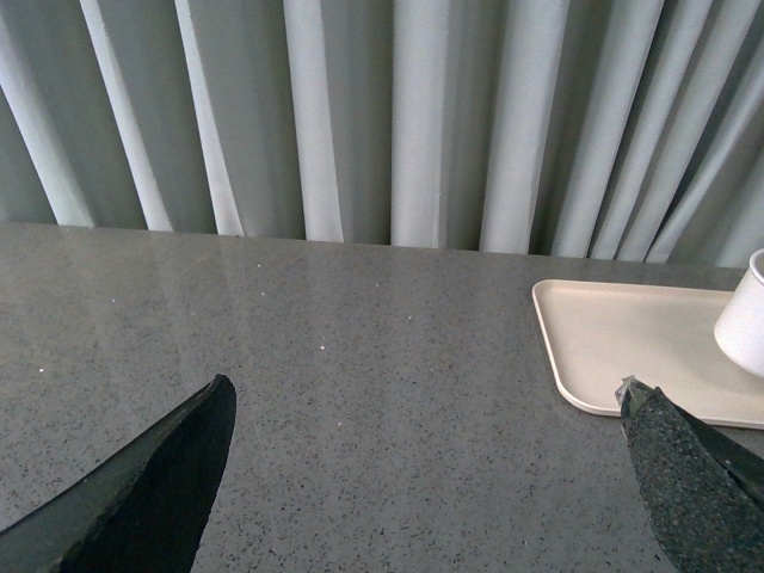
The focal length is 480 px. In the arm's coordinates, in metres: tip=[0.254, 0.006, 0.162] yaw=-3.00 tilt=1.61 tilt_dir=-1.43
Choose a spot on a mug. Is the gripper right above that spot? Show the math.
Mug: pixel (746, 315)
Spot straight below the gripper: below the picture
Error right in the picture ≈ 0.290 m
Error up in the picture ≈ 0.246 m
Picture right, in the arm's axes = (cos(yaw), sin(yaw)) = (cos(-3.00), sin(-3.00)) = (-0.990, -0.141)
Picture up, in the arm's axes = (-sin(yaw), cos(yaw)) = (0.141, -0.990)
Move = error right · picture right + error up · picture up = 0.290 · (-0.990, -0.141) + 0.246 · (0.141, -0.990) = (-0.252, -0.284) m
New position = tip + move = (0.254, 0.006) + (-0.252, -0.284) = (0.002, -0.278) m
Distance to move = √((-0.252)² + (-0.284)²) = 0.380 m
Lined up (within 0.02 m)? 0.380 ≥ 0.02, so no
